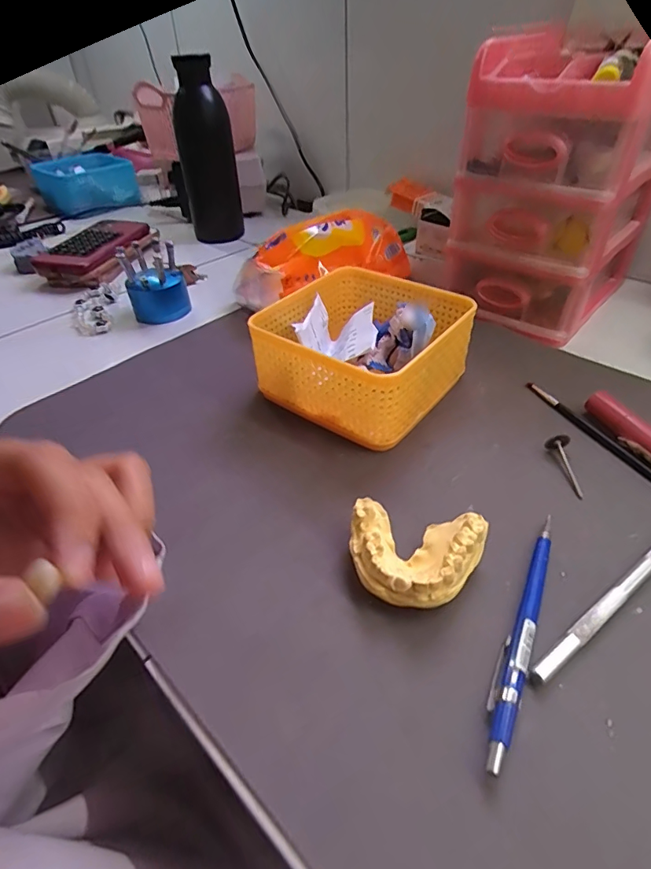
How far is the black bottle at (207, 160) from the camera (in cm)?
64.0
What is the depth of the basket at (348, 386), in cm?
36.7
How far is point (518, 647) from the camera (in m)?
0.22
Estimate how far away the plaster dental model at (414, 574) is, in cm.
24.7
